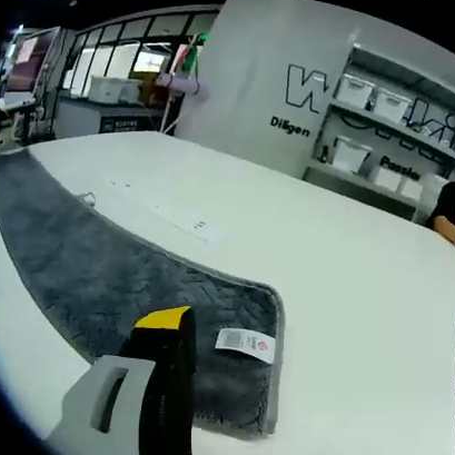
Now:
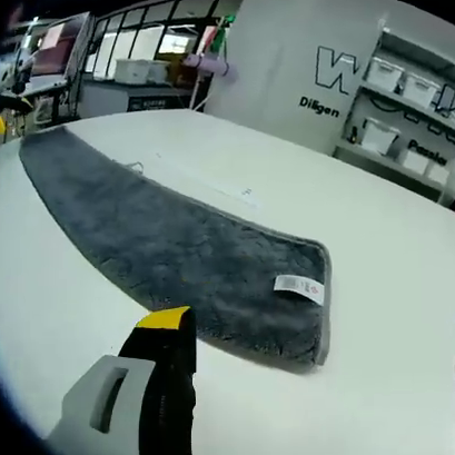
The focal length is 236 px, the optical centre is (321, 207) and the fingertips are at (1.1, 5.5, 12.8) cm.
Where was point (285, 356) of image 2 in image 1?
[227, 426]
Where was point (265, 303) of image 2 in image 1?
[206, 361]
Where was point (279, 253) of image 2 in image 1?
[226, 300]
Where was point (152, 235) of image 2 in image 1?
[93, 277]
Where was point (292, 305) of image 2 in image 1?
[236, 364]
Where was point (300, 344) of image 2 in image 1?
[243, 414]
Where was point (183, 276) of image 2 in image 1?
[118, 328]
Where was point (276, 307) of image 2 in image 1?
[218, 367]
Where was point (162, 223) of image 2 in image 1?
[105, 263]
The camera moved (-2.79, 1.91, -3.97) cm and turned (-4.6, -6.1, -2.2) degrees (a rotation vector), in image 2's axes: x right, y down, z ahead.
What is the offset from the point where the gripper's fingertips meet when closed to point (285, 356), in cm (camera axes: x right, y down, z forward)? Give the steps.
Match in image 1: (227, 426)
Lens distortion: too large to triangulate
Depth by eye ≈ 14.9 cm
Right of the camera ≈ -2.7 cm
Down from the camera ≈ 11.2 cm
Offset = (right, down, depth) - fingertips = (-2.7, 11.2, 14.9) - (1.1, 5.5, 12.8) = (-3.8, 5.7, 2.1) cm
Would closing now pinch that exact spot? no
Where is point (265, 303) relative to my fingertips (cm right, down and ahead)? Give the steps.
Match in image 1: (206, 361)
Lens distortion: too large to triangulate
Depth by eye ≈ 19.4 cm
Right of the camera ≈ -5.0 cm
Down from the camera ≈ 8.6 cm
Offset = (right, down, depth) - fingertips = (-5.0, 8.6, 19.4) - (1.1, 5.5, 12.8) = (-6.1, 3.1, 6.6) cm
Would closing now pinch that exact spot? no
